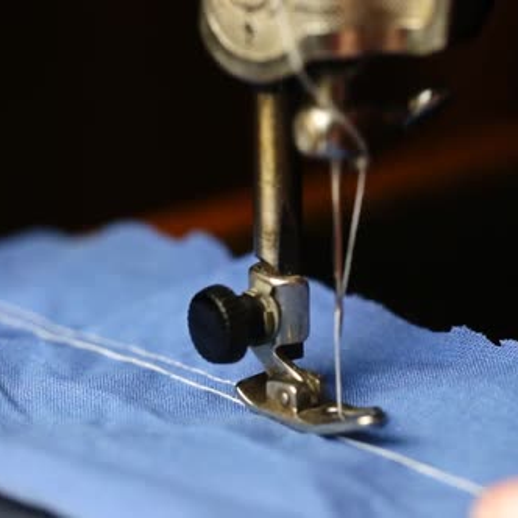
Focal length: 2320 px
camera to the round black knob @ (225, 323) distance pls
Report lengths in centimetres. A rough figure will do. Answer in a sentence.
The distance between the lens and the round black knob @ (225, 323) is 29 cm.
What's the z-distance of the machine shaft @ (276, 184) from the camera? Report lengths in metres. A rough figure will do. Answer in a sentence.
From the lens, the machine shaft @ (276, 184) is about 0.29 m away.
